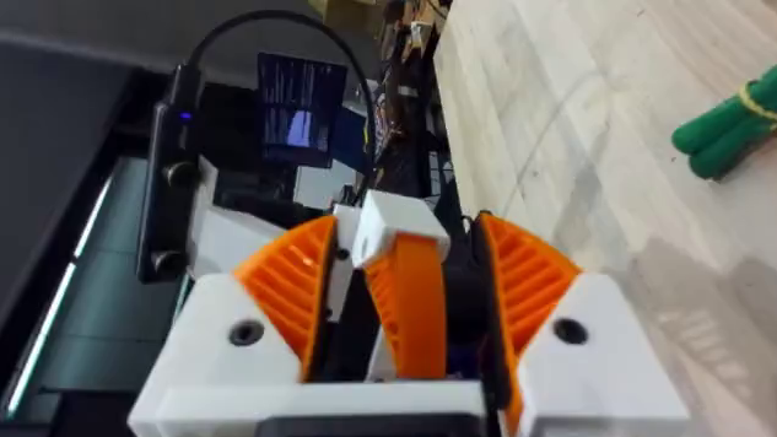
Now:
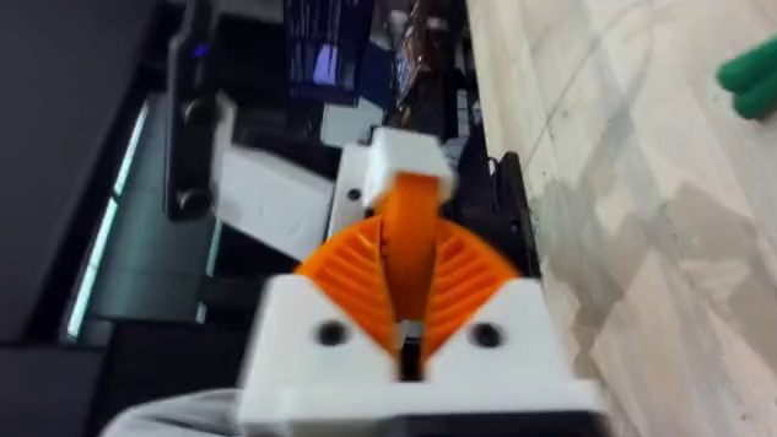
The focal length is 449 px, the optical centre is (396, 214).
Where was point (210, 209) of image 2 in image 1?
[186, 268]
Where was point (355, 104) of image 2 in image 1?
[328, 166]
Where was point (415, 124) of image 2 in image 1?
[390, 184]
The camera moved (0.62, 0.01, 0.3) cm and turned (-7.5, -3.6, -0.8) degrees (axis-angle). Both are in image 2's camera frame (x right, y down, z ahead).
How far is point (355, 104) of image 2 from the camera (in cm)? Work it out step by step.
Same point in image 1: (328, 166)
Lens distortion: small
With the camera's turn undone = (328, 166) rotated by (7.5, 3.6, 0.8) degrees = (357, 105)
Shift in x = 357 − 355 = 2 px, too small to triangulate
Depth by eye ≈ 123.0 cm
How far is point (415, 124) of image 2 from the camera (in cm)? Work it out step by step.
Same point in image 1: (390, 184)
Lens distortion: small
With the camera's turn undone = (390, 184) rotated by (7.5, 3.6, 0.8) degrees = (419, 124)
Shift in x = 419 − 415 = 4 px, too small to triangulate
Depth by eye ≈ 109.8 cm
